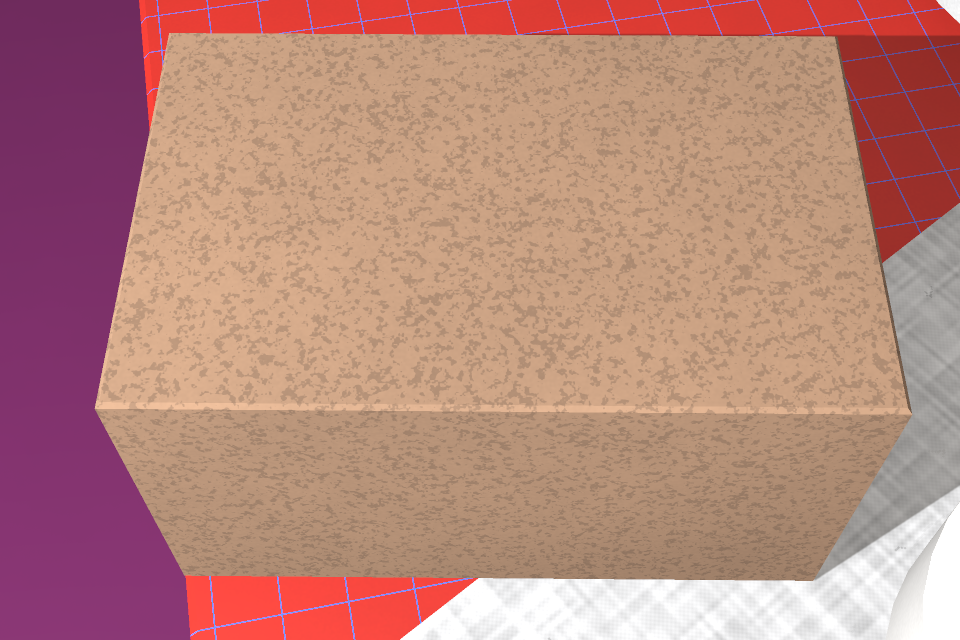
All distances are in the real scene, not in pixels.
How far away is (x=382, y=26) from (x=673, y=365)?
0.603 feet

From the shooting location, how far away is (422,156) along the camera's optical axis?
0.234 metres

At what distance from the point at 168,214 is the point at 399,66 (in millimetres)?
54

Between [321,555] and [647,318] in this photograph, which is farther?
[321,555]

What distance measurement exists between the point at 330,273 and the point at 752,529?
0.315ft

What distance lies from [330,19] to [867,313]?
0.199 metres

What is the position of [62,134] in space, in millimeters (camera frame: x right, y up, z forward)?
(-381, 169, 1154)

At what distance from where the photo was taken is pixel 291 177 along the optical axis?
0.760ft

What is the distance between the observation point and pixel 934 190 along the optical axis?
32.6 cm

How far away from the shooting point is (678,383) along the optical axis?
20.8 cm

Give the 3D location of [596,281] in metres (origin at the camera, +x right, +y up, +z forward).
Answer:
(0.020, 0.007, 0.219)

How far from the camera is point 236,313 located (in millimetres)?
215

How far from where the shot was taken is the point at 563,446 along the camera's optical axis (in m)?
0.216

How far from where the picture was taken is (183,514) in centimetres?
24.2

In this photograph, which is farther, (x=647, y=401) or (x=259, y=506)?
(x=259, y=506)

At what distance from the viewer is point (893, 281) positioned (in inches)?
12.20

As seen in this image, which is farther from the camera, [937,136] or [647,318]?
[937,136]

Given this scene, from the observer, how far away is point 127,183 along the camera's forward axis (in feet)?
3.685

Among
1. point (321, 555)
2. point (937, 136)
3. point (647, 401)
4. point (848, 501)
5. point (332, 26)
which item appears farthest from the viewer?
point (332, 26)

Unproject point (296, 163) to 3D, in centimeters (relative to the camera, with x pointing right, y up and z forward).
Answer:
(-3.4, 2.9, 23.3)

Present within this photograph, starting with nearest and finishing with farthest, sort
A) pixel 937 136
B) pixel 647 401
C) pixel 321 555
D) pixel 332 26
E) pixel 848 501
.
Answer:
1. pixel 647 401
2. pixel 848 501
3. pixel 321 555
4. pixel 937 136
5. pixel 332 26

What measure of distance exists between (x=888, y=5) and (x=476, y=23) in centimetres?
11.8

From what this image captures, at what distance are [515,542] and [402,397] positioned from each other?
0.058 m
